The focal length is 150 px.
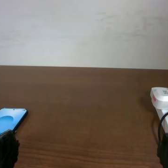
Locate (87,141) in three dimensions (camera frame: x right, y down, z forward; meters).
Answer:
(0.006, 0.116, 0.306)

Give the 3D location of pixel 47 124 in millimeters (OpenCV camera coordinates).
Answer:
(-83, 93, 352)

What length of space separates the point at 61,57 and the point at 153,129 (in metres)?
0.446

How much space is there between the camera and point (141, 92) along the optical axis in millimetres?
456

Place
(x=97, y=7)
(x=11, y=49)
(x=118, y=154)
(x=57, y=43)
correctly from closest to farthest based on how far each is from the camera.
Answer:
(x=118, y=154)
(x=97, y=7)
(x=57, y=43)
(x=11, y=49)

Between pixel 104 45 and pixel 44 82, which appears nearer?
pixel 44 82

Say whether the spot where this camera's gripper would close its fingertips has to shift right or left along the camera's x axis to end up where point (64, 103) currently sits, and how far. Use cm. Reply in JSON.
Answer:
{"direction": "left", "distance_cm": 5.6}

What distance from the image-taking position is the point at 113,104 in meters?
0.407

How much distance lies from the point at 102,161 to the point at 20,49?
553 mm

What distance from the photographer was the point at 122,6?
51.0 cm

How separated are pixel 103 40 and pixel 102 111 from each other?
30.4 cm

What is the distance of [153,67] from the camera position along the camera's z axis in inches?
23.63

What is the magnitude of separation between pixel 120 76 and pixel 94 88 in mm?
130

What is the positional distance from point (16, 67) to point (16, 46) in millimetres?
86

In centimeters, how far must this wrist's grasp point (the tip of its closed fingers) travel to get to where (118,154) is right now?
21.4

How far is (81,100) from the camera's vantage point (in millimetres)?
429

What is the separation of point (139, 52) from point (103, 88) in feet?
0.734

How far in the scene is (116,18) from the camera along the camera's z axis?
20.91 inches

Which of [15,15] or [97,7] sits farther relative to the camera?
[15,15]

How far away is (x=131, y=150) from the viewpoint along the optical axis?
0.282m

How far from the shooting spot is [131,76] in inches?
21.75

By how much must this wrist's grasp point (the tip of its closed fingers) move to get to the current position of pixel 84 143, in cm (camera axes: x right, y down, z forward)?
(-0.3, 8.4, 20.7)

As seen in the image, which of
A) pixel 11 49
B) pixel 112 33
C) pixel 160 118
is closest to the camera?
pixel 160 118

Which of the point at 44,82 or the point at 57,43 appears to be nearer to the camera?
the point at 44,82

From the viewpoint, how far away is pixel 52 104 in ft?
1.372

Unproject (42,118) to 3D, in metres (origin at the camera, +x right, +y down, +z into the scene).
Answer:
(-0.099, 0.084, 0.368)

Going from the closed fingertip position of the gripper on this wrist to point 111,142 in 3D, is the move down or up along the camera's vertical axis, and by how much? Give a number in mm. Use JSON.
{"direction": "down", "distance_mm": 82}
